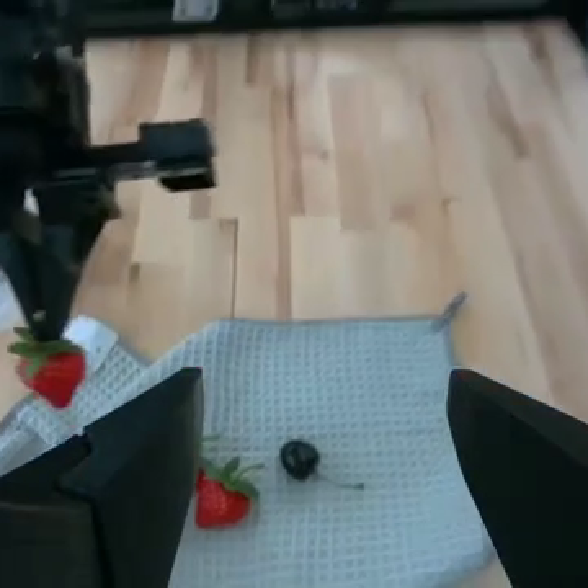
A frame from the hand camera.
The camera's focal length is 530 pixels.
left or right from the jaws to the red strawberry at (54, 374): left
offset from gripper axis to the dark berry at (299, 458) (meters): 0.002 right and 0.149 down
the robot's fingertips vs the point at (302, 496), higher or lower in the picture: higher
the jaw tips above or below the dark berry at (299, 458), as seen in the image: above
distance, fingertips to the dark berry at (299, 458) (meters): 0.231
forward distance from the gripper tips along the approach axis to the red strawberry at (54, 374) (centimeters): 14.1
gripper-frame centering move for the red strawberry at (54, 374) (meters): 0.124 left and 0.072 down
